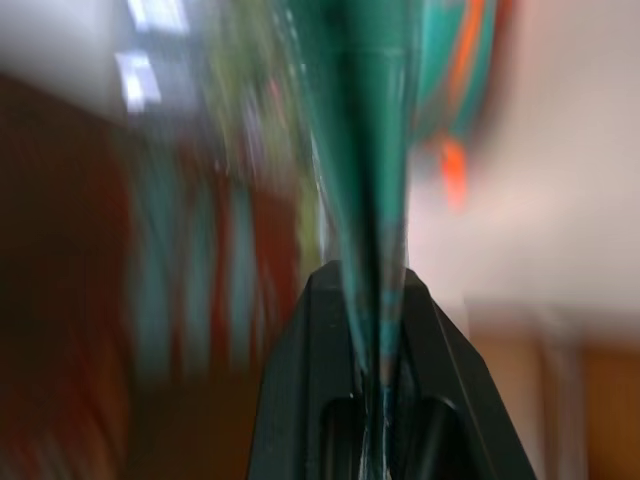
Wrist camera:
Q1. How far away does point x=456, y=346 sit from the point where this was shot? Answer in a sentence.
A1. The depth is 0.065 metres.

Q2. How far apart are point x=456, y=346 and point x=381, y=364 in real space, point to point? Tell me briefly.
A2. 0.013 metres

Q3. Let me know the depth of point x=427, y=321. Answer in a sentence.
A3. It's about 0.068 metres away.

Q4. Point x=381, y=364 is how far from the camera? Tell me briefly.
A4. Maybe 0.065 metres.

Q5. Distance of point x=427, y=321 relative to point x=475, y=367? Tell me briefly.
A5. Estimated: 0.010 metres.

Q6. How far is point x=475, y=367 from me, looking through this camera? Answer in a sentence.
A6. I'd say 0.063 metres.

